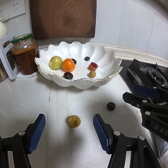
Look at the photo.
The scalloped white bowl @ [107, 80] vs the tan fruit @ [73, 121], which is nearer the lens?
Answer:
the tan fruit
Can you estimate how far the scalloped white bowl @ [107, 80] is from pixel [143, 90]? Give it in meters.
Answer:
0.09 meters
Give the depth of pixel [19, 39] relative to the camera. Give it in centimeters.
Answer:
21 centimeters
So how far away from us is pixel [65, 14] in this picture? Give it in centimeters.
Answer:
29 centimeters
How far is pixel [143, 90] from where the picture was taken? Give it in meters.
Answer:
0.15 meters
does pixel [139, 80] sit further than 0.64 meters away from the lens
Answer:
no
